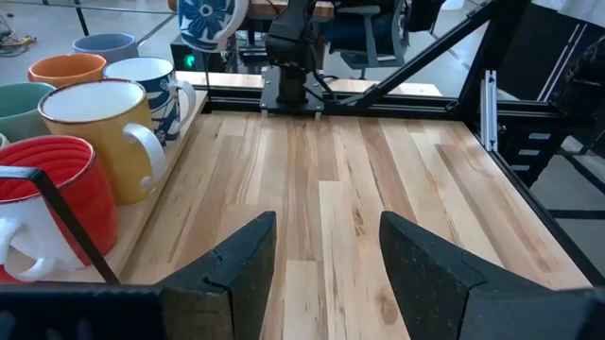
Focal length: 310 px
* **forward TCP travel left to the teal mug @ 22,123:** 21.0cm
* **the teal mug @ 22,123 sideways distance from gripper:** left by 29.9cm
